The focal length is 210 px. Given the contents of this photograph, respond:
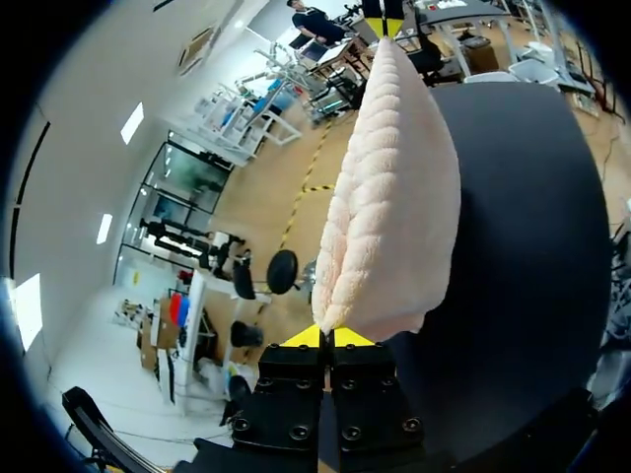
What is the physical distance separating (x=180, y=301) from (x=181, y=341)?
1.141 feet

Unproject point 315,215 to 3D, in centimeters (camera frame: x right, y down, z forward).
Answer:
(-7.1, -25.5, 181.2)

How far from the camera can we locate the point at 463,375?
0.797 feet

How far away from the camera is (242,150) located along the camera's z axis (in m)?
3.36

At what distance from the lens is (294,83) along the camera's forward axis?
2092 millimetres

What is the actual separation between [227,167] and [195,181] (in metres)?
0.80

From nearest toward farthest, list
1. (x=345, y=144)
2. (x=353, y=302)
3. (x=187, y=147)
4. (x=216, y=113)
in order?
(x=353, y=302), (x=345, y=144), (x=216, y=113), (x=187, y=147)

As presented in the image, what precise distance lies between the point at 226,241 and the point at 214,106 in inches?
102.03

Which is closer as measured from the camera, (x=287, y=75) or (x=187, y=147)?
(x=287, y=75)

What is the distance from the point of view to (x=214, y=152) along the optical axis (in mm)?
3281

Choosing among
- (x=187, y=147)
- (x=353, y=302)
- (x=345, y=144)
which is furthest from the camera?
(x=187, y=147)

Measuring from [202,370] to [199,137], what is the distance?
3.67 metres

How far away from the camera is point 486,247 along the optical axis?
0.969 feet

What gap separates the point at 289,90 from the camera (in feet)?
10.29

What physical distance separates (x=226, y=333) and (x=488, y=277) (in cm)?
256.2

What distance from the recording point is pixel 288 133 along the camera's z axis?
290.1cm

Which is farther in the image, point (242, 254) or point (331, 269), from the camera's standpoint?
point (242, 254)

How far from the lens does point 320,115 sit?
2318 millimetres

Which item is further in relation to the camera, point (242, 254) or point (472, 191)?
point (242, 254)

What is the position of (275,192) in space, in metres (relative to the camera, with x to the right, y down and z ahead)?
(-0.595, -0.637, 2.463)

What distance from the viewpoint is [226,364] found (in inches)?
62.05

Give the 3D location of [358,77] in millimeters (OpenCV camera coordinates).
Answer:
(436, -2135, 2006)

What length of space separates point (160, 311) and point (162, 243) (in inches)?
32.59
